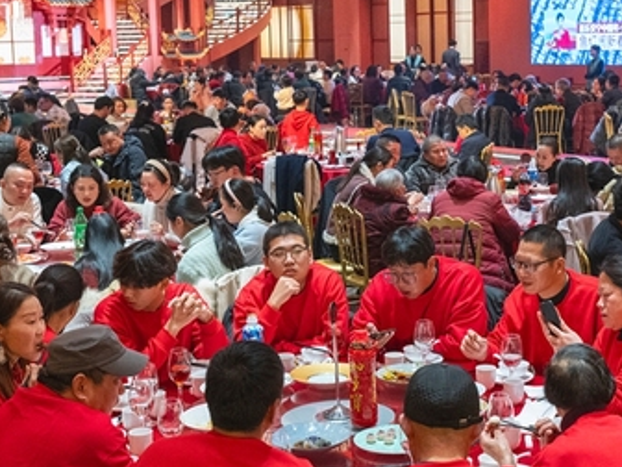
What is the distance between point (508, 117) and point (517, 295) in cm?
953

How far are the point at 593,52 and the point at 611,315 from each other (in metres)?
13.4

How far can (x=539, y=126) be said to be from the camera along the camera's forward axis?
1315cm

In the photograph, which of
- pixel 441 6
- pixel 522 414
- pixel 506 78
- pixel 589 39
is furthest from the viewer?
pixel 441 6

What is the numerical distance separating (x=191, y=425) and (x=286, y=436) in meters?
0.30

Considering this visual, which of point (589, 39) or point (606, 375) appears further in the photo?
point (589, 39)

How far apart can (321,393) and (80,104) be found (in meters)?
18.3

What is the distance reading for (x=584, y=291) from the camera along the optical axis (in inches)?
157

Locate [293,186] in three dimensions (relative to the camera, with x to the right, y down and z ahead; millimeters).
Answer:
(-127, -352, 8440)

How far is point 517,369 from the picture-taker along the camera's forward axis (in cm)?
362

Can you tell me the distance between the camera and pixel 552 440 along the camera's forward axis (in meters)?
2.82

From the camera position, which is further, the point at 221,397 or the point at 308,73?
the point at 308,73

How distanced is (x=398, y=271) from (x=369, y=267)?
7.72ft

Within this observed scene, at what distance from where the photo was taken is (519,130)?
534 inches

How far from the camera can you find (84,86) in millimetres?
24117

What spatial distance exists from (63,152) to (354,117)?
12.0 m

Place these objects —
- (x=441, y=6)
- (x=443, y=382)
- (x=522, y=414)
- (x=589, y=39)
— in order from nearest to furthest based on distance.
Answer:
1. (x=443, y=382)
2. (x=522, y=414)
3. (x=589, y=39)
4. (x=441, y=6)

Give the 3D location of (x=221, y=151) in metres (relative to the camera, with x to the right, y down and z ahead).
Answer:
(-0.49, -0.45, 6.24)

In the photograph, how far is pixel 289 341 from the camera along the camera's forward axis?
423 centimetres

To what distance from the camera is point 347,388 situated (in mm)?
3548

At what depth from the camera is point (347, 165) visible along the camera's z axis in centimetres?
910

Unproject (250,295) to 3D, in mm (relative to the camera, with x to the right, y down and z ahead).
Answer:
(-222, 230, 4302)

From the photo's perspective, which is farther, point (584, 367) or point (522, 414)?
point (522, 414)
